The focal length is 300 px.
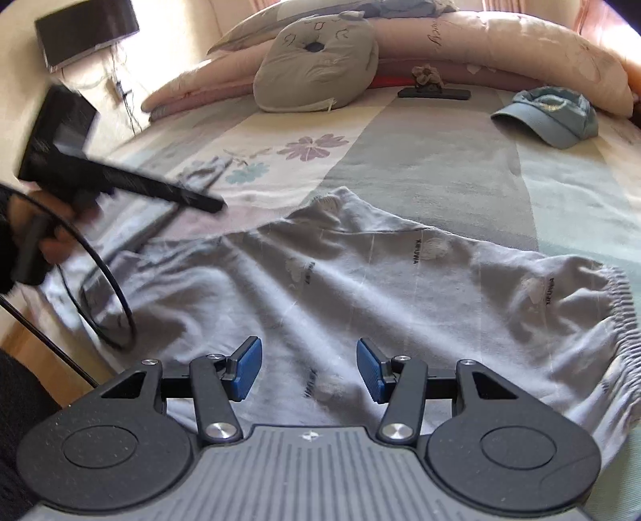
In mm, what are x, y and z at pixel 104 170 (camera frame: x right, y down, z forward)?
(-152, -77, 169)

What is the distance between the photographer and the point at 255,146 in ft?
1.628

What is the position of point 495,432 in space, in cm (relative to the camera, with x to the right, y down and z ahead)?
(4.0, 3.4, 5.0)

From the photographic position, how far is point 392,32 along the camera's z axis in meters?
0.547

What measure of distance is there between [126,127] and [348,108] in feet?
5.838

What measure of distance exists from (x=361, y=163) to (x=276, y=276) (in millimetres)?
206

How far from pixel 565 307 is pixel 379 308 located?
0.135 metres

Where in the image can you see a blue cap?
(553, 116)

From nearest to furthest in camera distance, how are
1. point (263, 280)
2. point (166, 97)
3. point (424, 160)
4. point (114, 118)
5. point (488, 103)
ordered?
point (263, 280), point (424, 160), point (488, 103), point (166, 97), point (114, 118)

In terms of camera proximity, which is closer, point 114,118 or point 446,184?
point 446,184

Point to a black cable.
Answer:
(116,285)

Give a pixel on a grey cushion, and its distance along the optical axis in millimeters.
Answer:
[317,68], 546 millimeters

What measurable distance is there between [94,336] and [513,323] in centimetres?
37.8

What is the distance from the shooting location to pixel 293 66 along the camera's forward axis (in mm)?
584

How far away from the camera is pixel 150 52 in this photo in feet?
4.803

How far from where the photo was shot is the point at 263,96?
24.78 inches

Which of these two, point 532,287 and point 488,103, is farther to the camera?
point 488,103

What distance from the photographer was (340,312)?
208 millimetres

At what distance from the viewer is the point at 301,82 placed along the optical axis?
22.01 inches

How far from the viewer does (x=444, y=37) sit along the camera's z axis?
496 mm
